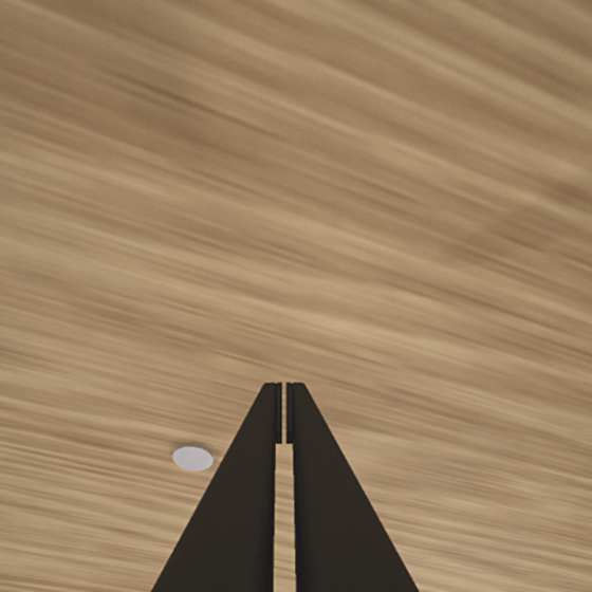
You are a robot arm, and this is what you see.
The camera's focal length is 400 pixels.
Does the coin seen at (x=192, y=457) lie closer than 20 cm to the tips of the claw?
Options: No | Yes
Yes
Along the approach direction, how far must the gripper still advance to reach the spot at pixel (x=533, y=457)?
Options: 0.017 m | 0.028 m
0.028 m
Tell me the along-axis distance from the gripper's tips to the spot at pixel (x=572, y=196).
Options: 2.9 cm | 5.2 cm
2.9 cm
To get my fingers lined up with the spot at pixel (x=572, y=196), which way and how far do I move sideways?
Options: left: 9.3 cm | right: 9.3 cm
right: 9.3 cm
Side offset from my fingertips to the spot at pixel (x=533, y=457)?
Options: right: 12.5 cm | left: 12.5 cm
right: 12.5 cm
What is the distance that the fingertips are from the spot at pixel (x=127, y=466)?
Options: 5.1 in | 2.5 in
5.1 in
